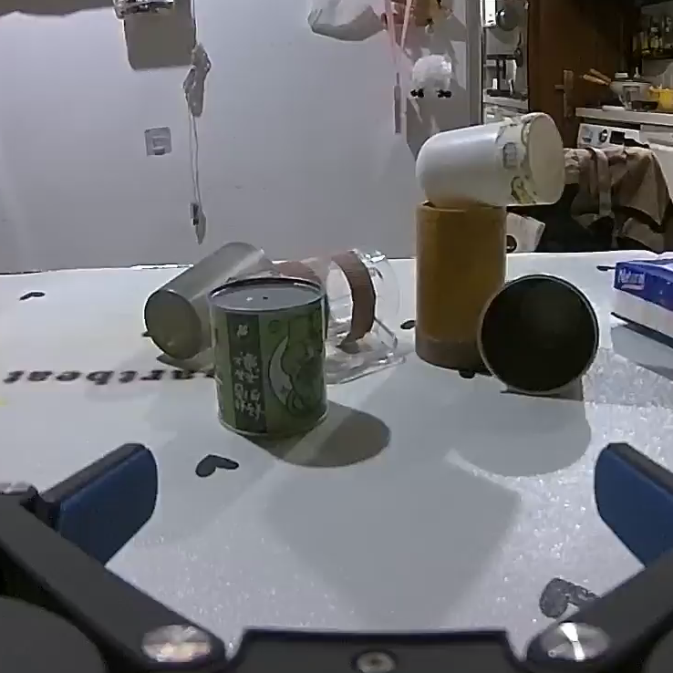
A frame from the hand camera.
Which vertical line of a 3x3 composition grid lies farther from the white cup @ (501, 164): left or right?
left

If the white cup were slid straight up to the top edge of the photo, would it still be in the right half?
yes

